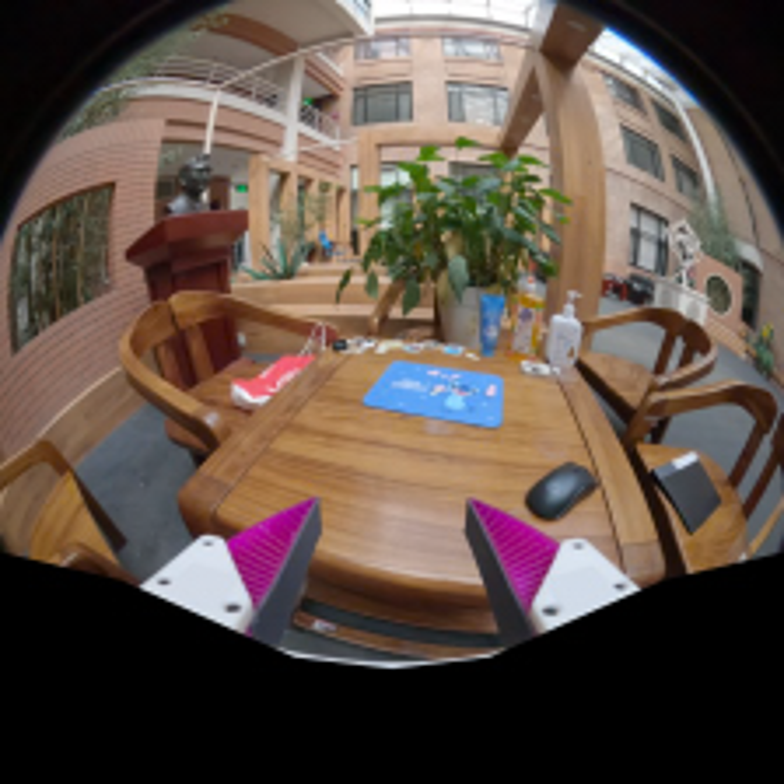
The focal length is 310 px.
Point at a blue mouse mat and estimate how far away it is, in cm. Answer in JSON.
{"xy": [439, 397], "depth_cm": 59.1}
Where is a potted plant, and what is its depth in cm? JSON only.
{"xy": [456, 229], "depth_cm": 103.5}
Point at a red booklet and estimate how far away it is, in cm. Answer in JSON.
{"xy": [267, 379], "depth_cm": 94.7}
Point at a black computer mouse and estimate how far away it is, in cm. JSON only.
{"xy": [561, 491], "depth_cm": 33.3}
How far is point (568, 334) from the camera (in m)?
0.681
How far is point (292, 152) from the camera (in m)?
4.464
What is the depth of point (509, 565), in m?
0.094
